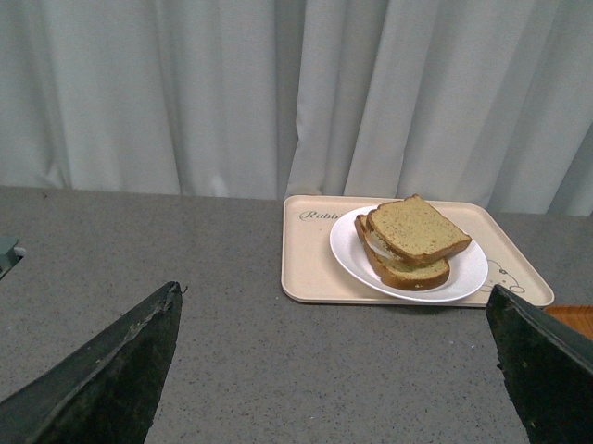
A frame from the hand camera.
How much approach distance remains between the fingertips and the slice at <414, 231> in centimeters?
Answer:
35.8 cm
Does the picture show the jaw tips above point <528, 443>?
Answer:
yes
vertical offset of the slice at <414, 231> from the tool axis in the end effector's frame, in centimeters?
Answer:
19.3 cm down
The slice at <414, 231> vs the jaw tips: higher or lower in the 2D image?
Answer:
higher
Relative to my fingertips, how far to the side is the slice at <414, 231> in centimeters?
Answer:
15.3 cm to the right
